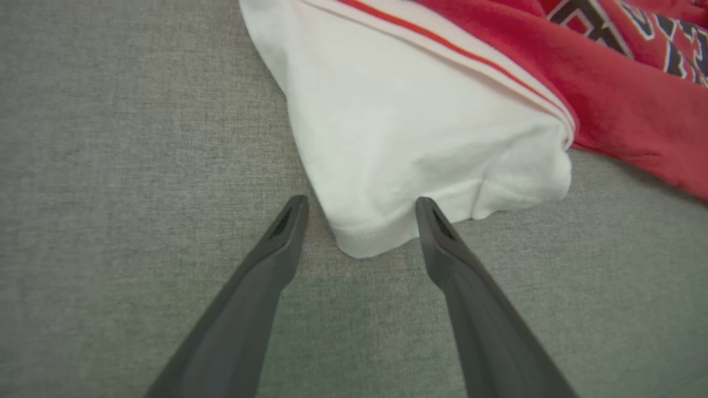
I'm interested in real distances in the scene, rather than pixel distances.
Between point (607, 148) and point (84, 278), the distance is 0.238 m.
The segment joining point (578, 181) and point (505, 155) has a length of 0.066 m.
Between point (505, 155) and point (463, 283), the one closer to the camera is point (463, 283).
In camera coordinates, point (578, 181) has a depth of 0.138 m.
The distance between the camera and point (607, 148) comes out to 0.138 m.
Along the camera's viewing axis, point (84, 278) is 0.088 m out.
